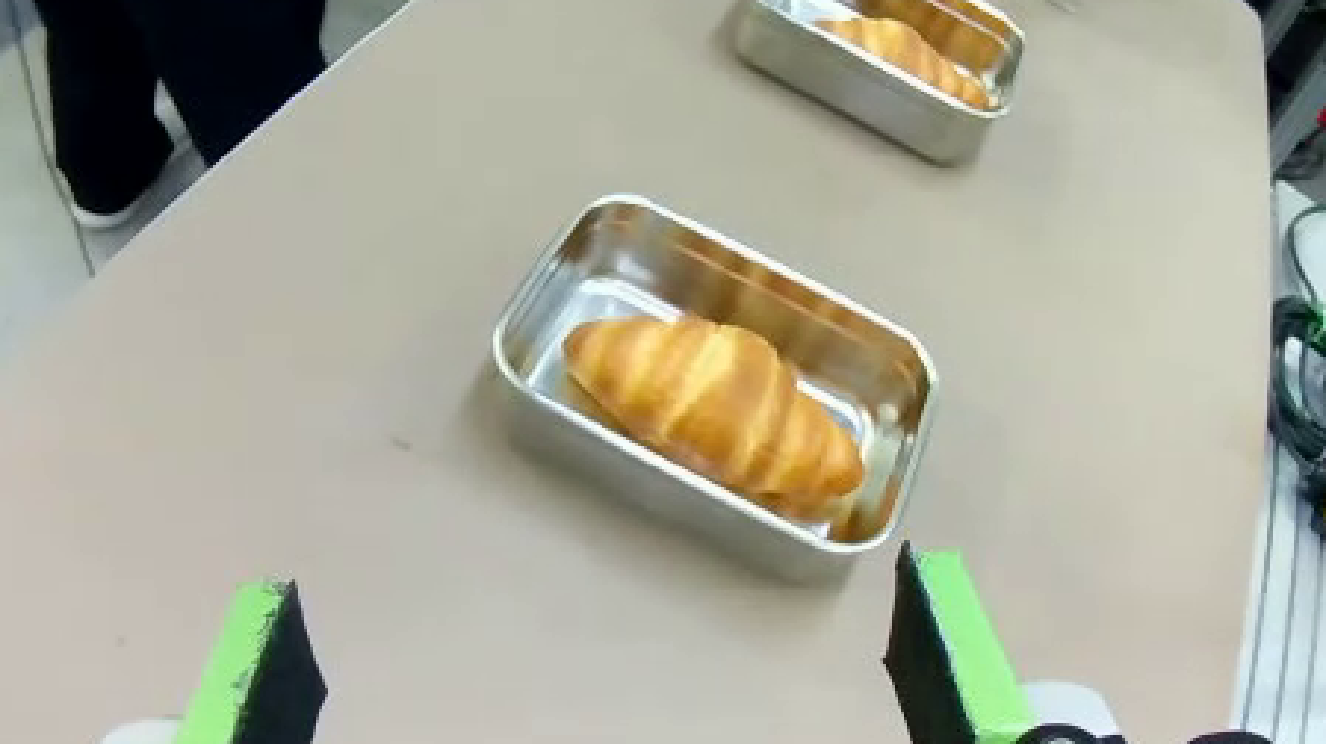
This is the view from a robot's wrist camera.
**Question:** In image coordinates, must the shiny rectangular steel tub at (627,261) move up or down to reach the croissant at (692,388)?
**Answer:** down

**Question:** Is a gripper opening of 9 cm wide enough to fit around the shiny rectangular steel tub at (627,261)?
**Answer:** no

